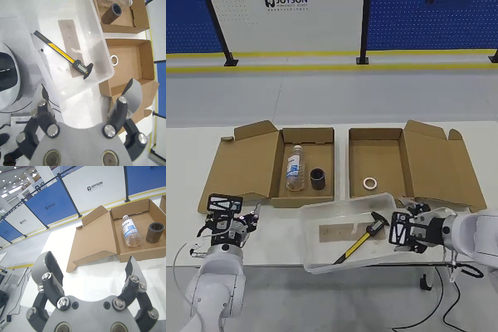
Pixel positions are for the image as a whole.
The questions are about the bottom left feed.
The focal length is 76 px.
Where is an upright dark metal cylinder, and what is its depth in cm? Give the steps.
Location: (154, 232)
Edges: (152, 243), (157, 222)
Size in the image = √((157 - 152)² + (243 - 222)²) = 22 px
Physical size ≈ 8.3 cm
Depth = focal length · physical size / size in the image = 76 · 8.3 / 22 = 28.7 cm
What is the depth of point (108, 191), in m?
1.925
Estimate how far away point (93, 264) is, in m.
0.357
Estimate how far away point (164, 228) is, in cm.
25.1
